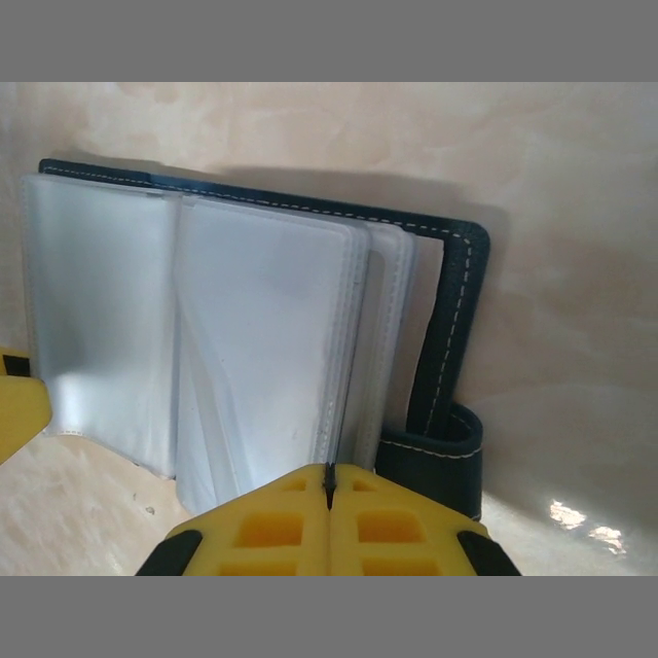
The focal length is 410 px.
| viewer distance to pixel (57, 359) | 5.7 inches. |
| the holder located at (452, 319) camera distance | 3.6 inches. |
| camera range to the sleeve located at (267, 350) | 3.9 inches. |
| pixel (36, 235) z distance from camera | 5.3 inches. |
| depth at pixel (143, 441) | 5.3 inches. |
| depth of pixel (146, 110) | 4.9 inches. |
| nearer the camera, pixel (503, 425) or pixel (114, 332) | Pixel (503, 425). |
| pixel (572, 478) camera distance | 3.4 inches. |
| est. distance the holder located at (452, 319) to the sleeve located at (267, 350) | 1.7 inches. |
